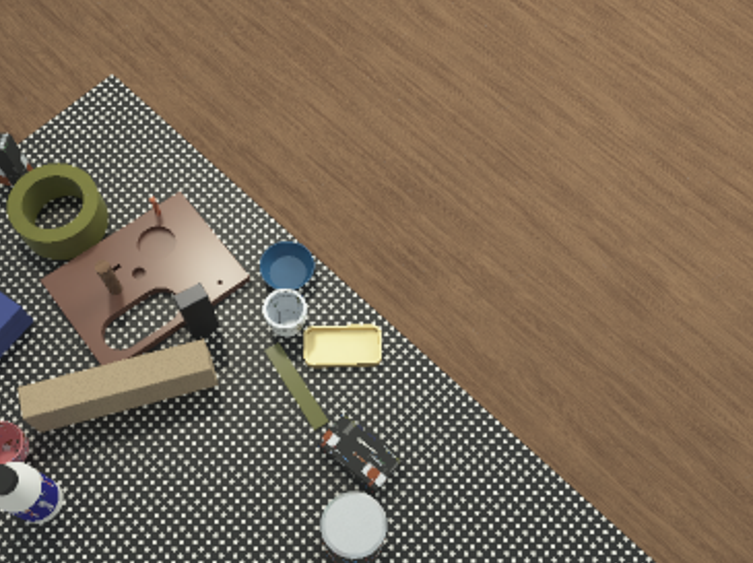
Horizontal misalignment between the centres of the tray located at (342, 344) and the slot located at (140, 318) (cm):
24.9
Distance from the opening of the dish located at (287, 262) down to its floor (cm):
2.0
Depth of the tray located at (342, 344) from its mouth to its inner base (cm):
0.9
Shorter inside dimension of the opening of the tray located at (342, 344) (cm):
4.4
